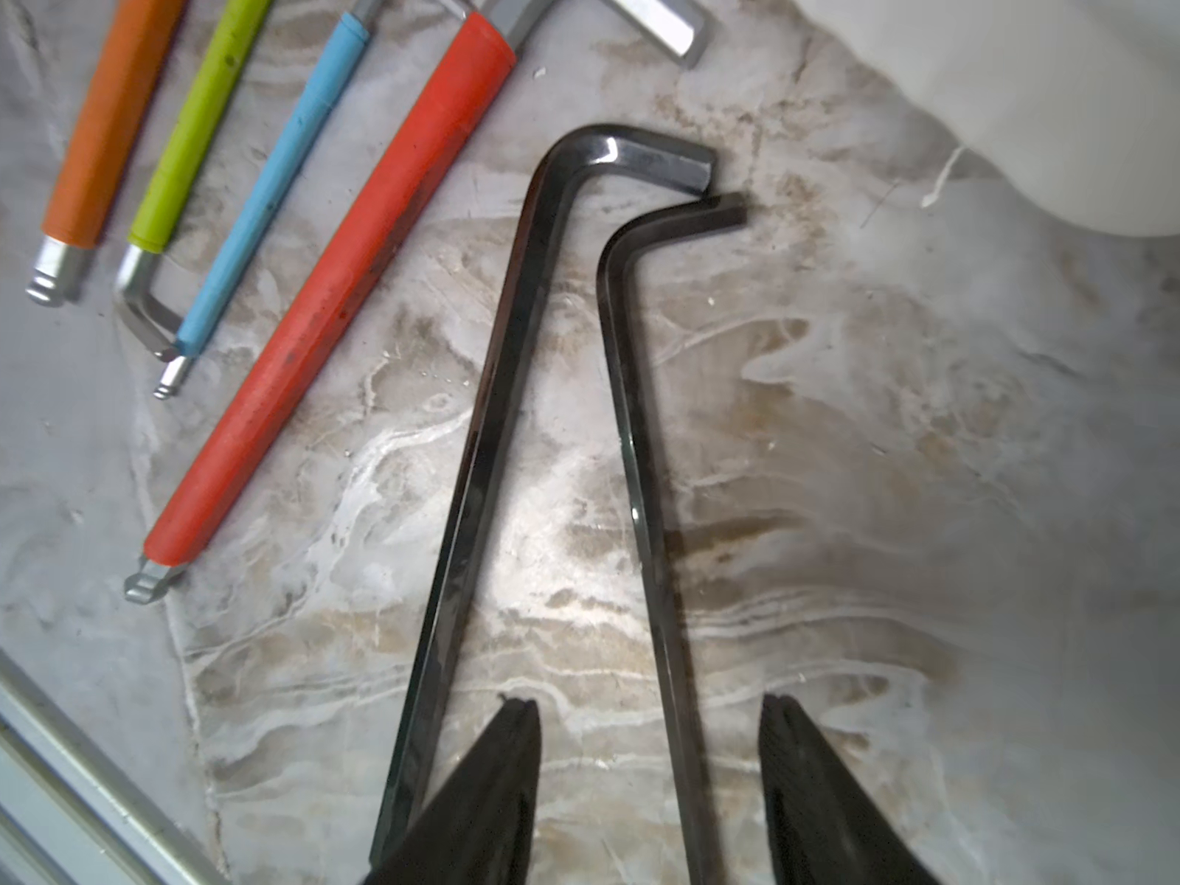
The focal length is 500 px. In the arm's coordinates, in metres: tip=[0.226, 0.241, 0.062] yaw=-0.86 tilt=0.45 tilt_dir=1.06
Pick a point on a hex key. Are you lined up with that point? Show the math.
Hex key: at (630, 152)
Where the gripper would land: (682, 622)
Error right in the image ≈ -0.013 m
Error up in the image ≈ 0.120 m
Image right, in the arm's axes = (cos(yaw), sin(yaw)) = (cos(-0.86), sin(-0.86)) = (0.652, -0.758)
Image up, in the arm's axes = (-sin(yaw), cos(yaw)) = (0.758, 0.652)
Move = error right * image right + error up * image up = -0.013 * (0.652, -0.758) + 0.120 * (0.758, 0.652) = (0.082, 0.088) m
Goal = tip + move = (0.226, 0.241) + (0.082, 0.088) = (0.308, 0.329) m
Length of the move = sqrt(0.082^2 + 0.088^2) = 0.120 m
Lined up (within 0.02 m)? 0.120 >= 0.02, so no
